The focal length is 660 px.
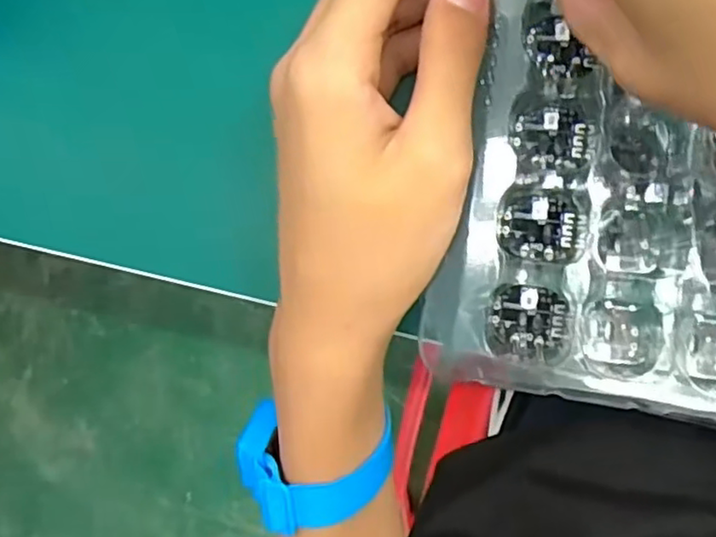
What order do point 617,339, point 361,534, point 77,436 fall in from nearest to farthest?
point 617,339, point 361,534, point 77,436

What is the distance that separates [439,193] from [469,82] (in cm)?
3.6

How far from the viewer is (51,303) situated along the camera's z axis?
98.6 cm

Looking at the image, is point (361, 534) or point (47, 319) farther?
point (47, 319)

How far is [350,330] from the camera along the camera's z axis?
0.692 ft

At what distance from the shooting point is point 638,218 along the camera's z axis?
22.4 centimetres

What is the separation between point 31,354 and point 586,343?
930 mm

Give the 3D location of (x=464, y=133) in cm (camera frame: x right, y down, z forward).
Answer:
(3.3, -4.2, 19.9)

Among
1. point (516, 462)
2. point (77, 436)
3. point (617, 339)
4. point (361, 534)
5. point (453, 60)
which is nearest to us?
point (453, 60)

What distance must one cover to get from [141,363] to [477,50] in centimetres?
88.8

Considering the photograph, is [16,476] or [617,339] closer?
[617,339]

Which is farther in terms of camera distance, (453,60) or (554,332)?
(554,332)

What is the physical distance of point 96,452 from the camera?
3.256 feet

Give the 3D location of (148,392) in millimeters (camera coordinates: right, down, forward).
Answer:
(-305, 181, 992)

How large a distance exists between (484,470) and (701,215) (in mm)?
217

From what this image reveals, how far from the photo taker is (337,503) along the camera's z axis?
9.55 inches

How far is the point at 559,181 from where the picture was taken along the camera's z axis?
0.737 ft

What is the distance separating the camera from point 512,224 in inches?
8.97

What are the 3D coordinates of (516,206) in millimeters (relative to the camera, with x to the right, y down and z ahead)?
(56, -22, 227)

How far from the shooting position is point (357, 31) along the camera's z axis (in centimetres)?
19.3

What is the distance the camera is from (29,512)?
1035 millimetres

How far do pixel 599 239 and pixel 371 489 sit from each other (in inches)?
4.90

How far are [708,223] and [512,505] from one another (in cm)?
20.1
